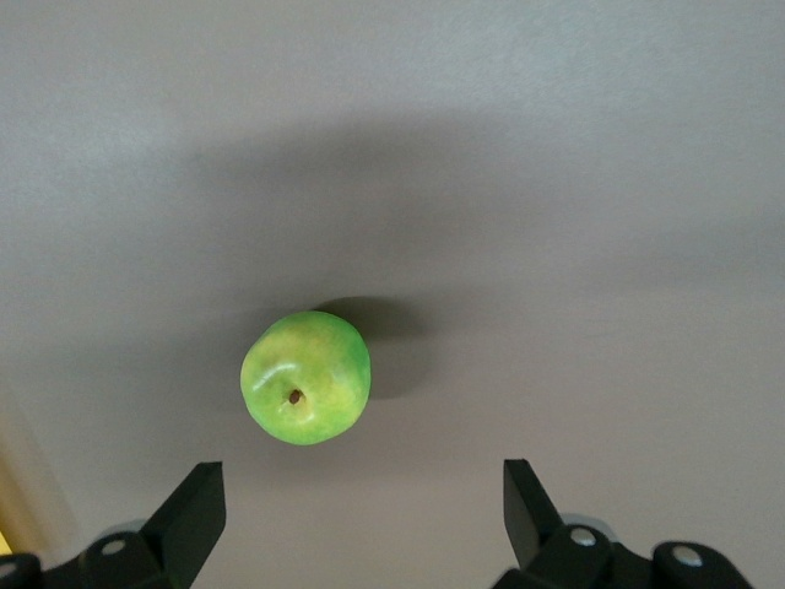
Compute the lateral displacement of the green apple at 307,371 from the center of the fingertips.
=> 4.0 cm left
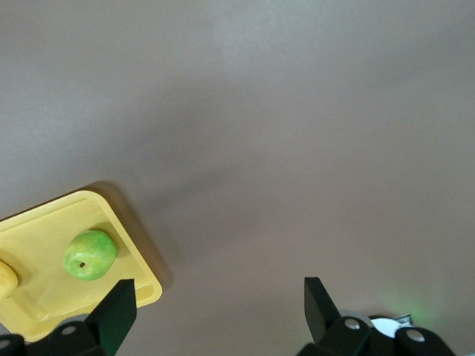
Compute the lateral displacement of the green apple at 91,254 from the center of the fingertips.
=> 22.9 cm left
